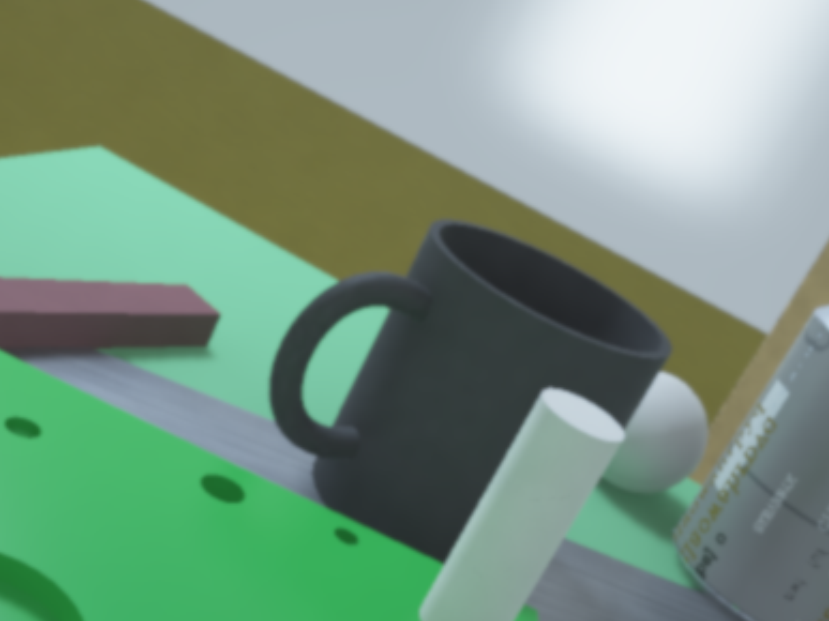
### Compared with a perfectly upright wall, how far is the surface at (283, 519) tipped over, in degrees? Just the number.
90

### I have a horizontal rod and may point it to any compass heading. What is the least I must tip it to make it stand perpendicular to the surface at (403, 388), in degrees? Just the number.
0

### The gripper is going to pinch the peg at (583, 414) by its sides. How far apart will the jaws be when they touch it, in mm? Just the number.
20

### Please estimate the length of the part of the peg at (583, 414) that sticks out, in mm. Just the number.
63

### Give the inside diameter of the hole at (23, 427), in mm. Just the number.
9

